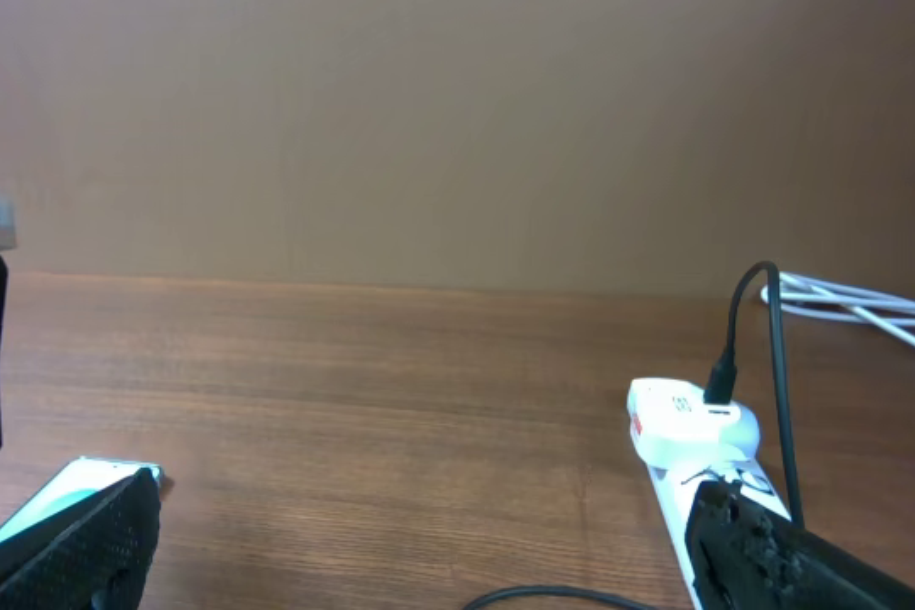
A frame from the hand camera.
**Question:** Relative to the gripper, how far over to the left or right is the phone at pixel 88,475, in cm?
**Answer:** left: 21.8

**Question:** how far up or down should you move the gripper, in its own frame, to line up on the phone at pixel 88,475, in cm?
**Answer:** down: 17.6

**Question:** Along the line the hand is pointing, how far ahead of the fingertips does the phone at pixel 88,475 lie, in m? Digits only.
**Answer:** 0.201

